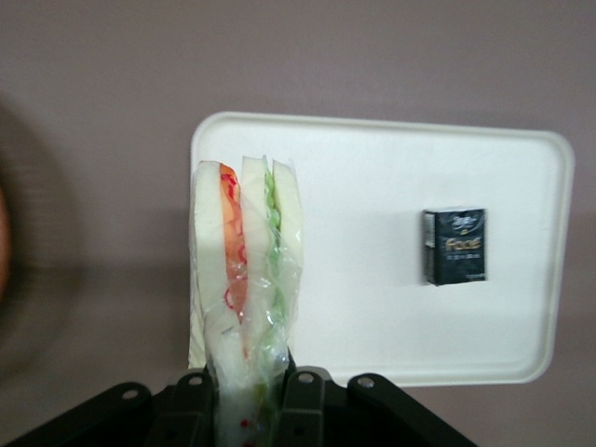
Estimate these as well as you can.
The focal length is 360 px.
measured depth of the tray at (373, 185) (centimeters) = 35.1
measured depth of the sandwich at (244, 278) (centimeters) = 13.5
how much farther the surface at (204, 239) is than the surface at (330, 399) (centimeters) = 3.3
